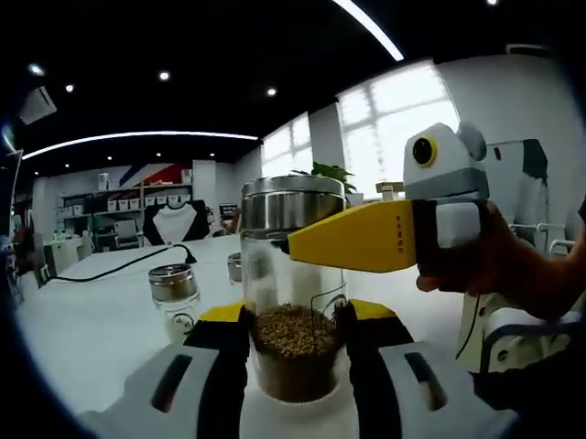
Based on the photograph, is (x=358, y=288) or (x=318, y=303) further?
(x=358, y=288)

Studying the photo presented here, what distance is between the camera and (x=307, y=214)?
0.074 m

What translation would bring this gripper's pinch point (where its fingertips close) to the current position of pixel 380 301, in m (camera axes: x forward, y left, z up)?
(0.096, -0.109, -0.058)

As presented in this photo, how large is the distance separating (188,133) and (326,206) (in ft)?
13.039

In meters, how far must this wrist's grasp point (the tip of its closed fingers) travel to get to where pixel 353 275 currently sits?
0.235

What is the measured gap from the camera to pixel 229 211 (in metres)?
3.152

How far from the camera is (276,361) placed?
2.88 inches

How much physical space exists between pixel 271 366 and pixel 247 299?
0.038 metres

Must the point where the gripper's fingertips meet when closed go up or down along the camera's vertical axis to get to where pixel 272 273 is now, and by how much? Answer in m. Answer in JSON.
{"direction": "up", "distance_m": 0.027}

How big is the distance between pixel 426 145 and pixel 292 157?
363.4cm

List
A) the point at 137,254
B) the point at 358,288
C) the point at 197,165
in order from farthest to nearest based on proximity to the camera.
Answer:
the point at 197,165 > the point at 137,254 > the point at 358,288

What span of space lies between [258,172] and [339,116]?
2.536m

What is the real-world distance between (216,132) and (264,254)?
399.0 cm

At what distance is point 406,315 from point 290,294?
17.6 centimetres

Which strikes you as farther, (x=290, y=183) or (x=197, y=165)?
(x=197, y=165)

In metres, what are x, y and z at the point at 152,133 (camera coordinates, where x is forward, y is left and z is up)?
(2.511, 2.695, 1.550)

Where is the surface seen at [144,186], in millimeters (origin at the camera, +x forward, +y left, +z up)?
(3548, 3810, 793)

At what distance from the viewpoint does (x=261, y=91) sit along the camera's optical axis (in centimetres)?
271.9

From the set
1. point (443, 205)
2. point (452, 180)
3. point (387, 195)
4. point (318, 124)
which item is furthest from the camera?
point (318, 124)

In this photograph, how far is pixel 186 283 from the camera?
0.419 feet

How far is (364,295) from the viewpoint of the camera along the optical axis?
0.245 metres

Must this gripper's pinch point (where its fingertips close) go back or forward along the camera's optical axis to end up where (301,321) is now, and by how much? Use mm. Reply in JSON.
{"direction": "back", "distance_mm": 49}

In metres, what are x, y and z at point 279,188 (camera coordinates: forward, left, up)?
(0.075, 0.008, 0.012)

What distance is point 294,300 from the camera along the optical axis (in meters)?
0.076

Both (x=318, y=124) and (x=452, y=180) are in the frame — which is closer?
(x=452, y=180)

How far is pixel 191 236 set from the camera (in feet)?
3.379

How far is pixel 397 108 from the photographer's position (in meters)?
1.954
